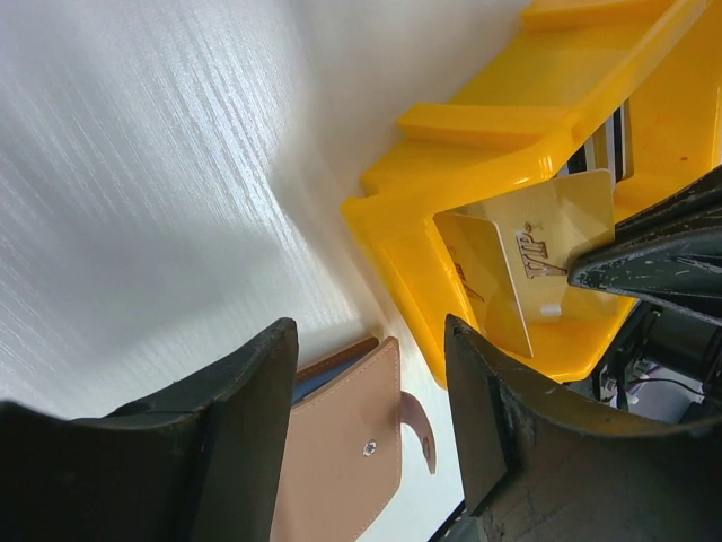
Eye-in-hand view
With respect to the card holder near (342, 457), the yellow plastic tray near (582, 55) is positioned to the right in the frame.
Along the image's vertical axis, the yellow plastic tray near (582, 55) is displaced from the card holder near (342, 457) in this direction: up.
